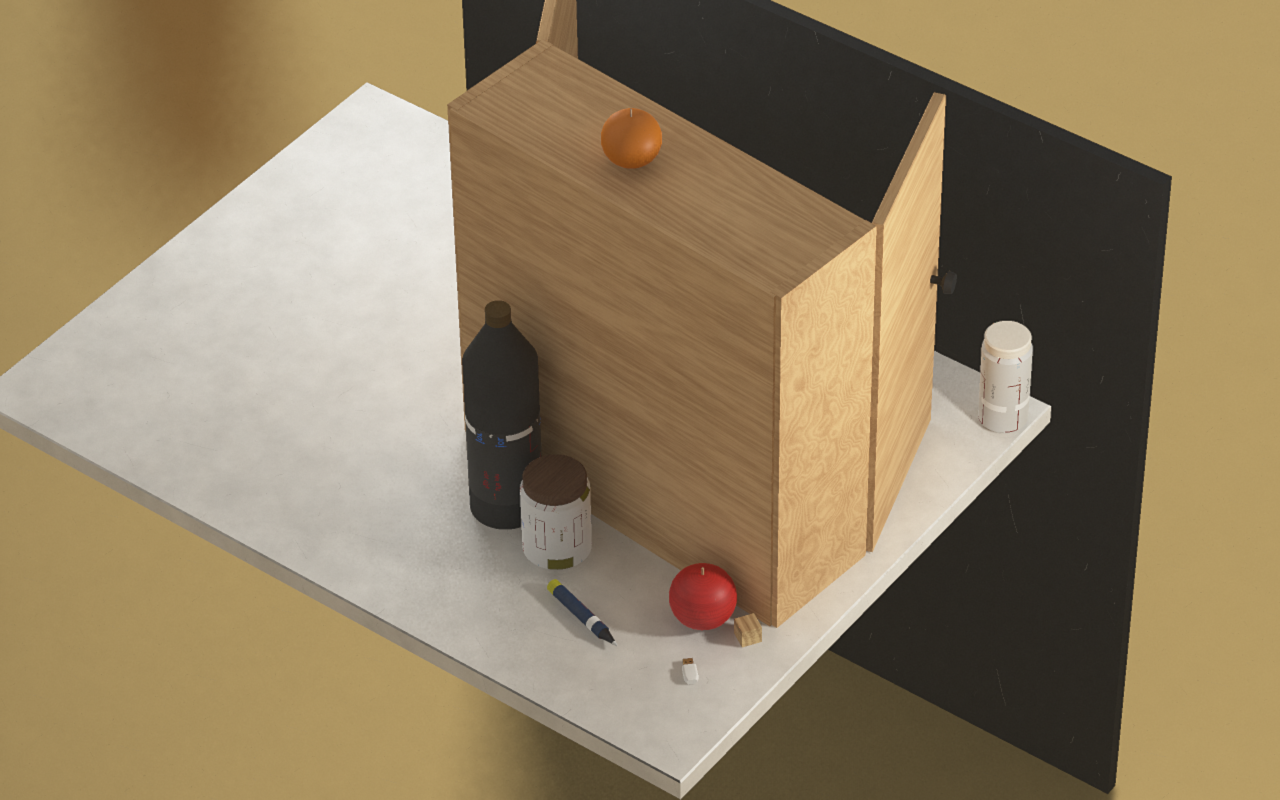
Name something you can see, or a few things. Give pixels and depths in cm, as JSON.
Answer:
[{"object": "marker", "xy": [580, 611], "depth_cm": 503.3}, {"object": "jar", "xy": [1005, 377], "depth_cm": 519.8}]

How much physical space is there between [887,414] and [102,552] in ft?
5.797

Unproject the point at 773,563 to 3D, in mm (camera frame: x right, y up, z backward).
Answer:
(152, -187, -4966)

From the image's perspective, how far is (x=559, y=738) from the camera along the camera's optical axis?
6.123 m

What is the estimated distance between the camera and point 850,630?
6184 millimetres

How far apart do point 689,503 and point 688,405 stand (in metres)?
0.154

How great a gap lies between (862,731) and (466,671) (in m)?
1.247

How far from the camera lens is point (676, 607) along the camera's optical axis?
16.397 ft

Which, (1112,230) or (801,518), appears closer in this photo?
(801,518)

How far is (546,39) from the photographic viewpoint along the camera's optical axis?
5020mm

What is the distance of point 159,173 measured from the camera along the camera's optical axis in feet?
23.108

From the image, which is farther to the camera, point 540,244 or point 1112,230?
point 1112,230

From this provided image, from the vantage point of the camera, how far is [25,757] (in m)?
6.108

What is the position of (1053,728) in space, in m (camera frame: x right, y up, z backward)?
(0.573, -0.455, -6.024)

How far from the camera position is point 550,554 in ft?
16.669

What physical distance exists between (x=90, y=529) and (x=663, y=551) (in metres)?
1.578

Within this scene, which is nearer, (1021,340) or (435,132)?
(1021,340)

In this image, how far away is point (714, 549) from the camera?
197.98 inches
